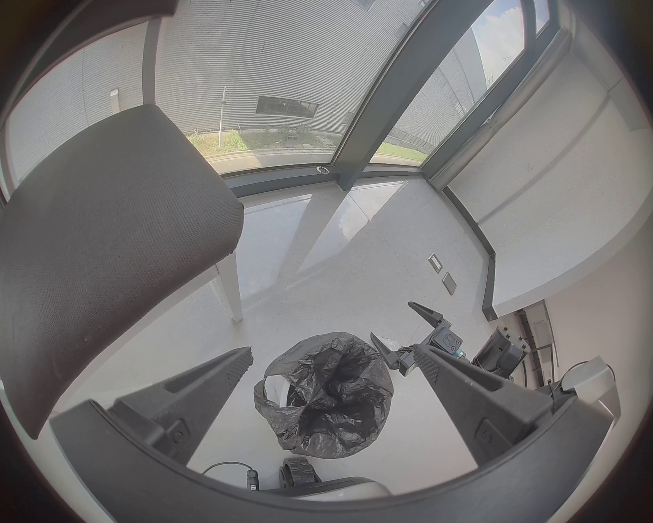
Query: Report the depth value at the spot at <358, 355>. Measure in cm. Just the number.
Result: 33.4
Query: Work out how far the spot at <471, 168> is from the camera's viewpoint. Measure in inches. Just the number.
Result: 62.8
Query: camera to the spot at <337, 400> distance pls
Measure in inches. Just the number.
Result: 12.6
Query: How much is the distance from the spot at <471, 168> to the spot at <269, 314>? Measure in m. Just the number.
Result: 2.565
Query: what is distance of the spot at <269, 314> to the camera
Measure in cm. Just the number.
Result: 51.8
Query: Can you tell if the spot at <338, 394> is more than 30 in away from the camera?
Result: no
